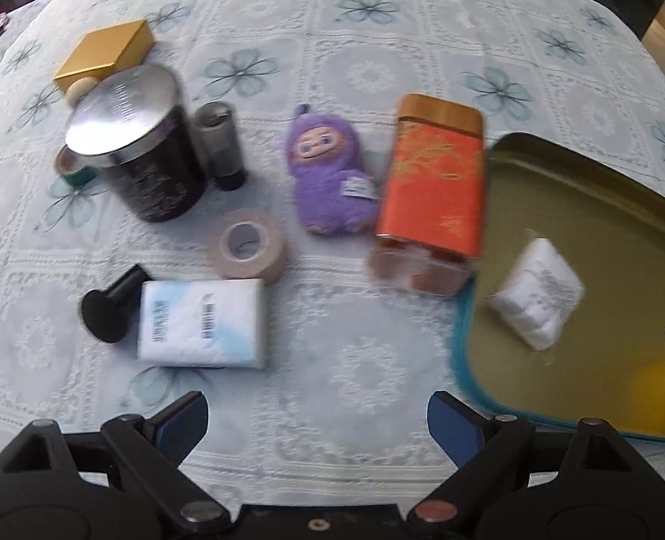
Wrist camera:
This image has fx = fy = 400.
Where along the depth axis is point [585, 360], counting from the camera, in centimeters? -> roughly 24.5 cm
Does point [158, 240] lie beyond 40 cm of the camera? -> no
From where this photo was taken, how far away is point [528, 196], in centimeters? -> roughly 29.3 cm
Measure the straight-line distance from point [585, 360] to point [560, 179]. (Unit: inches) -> roughly 6.0 in
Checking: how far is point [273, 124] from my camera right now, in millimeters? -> roughly 320 mm
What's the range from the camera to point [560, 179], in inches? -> roughly 11.7 in
